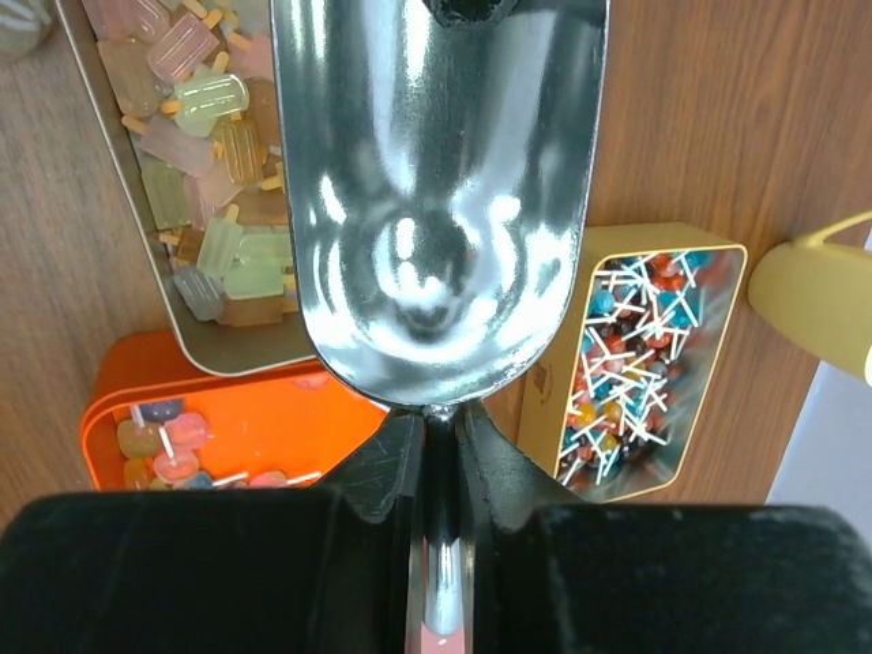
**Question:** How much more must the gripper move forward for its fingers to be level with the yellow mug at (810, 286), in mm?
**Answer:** Looks like 179 mm.

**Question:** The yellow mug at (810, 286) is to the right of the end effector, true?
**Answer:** Yes.

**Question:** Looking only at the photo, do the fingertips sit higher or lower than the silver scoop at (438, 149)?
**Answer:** The fingertips are lower in the photo.

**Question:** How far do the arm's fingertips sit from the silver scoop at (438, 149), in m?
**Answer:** 0.074 m from the fingertips.

